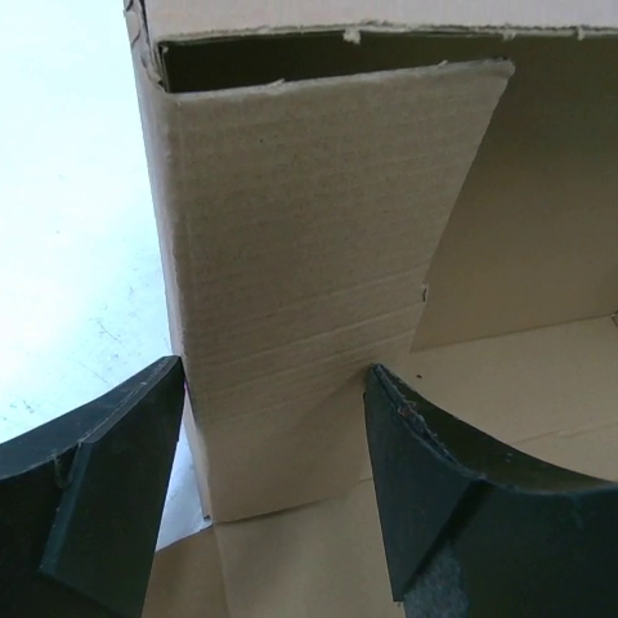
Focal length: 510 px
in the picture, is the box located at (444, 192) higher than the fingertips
Yes.
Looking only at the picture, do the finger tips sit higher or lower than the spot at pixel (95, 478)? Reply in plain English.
In the picture, the finger tips appear higher than the spot at pixel (95, 478).
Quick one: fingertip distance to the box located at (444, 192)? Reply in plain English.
Right now, the box located at (444, 192) is 7 cm from the gripper tips.
